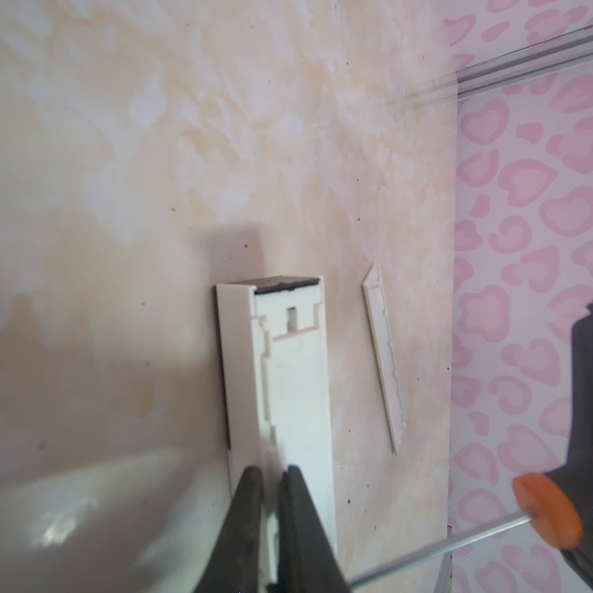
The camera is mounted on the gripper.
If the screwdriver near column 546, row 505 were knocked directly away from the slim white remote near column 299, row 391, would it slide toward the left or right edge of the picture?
right
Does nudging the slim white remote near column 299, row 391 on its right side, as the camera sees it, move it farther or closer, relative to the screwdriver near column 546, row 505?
farther
